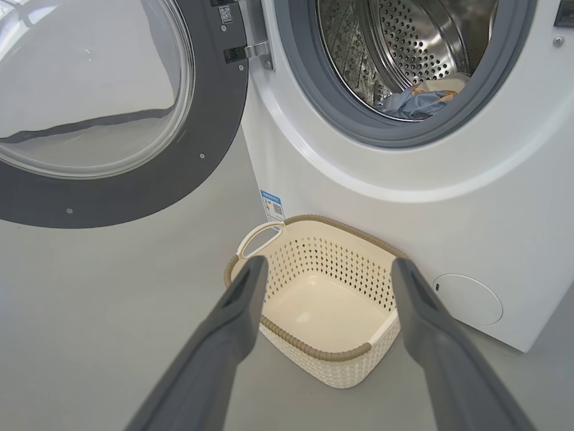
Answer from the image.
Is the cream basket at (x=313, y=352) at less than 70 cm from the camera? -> Yep.
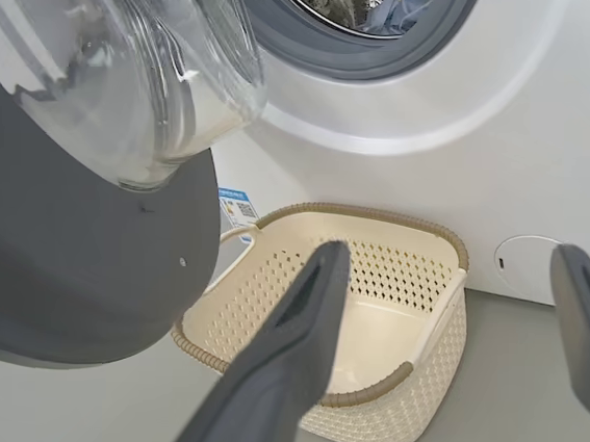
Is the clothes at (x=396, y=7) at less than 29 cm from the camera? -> Nope.
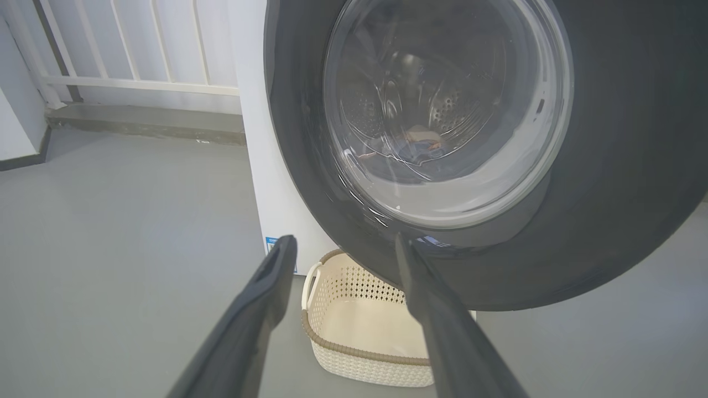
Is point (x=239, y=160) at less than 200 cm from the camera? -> Yep.
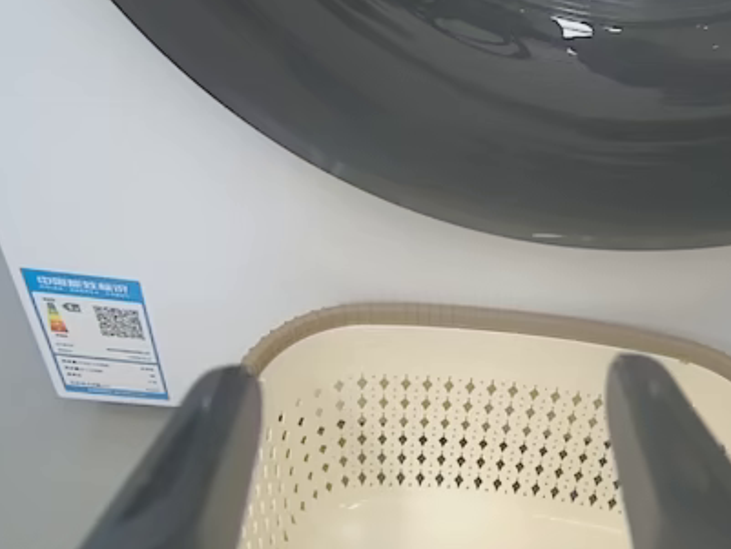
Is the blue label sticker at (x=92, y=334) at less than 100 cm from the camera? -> Yep.
